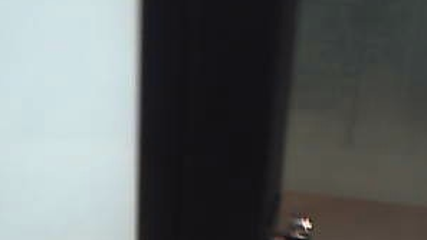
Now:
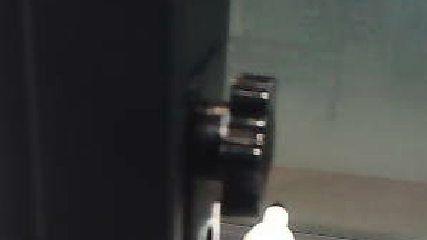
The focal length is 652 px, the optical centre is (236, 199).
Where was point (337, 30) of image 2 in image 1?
[354, 57]
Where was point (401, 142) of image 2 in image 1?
[417, 165]
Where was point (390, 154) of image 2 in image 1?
[406, 176]
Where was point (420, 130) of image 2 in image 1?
out of view
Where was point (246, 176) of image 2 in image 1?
out of view
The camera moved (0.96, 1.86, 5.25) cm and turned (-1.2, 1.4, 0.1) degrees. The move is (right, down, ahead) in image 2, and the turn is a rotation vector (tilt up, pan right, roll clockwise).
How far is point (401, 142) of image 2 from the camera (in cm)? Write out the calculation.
In image 1: (417, 165)
Lens distortion: small
Without the rotation = (417, 165) rotated by (1.2, -1.4, -0.1) degrees = (400, 151)
Disparity in y = 151 − 142 = 9 px, too small to triangulate
Estimated depth ≈ 173.8 cm
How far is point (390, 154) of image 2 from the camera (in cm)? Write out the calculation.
In image 1: (406, 176)
Lens distortion: small
Without the rotation = (406, 176) rotated by (1.2, -1.4, -0.1) degrees = (389, 162)
Disparity in y = 162 − 154 = 8 px, too small to triangulate
Estimated depth ≈ 175.5 cm
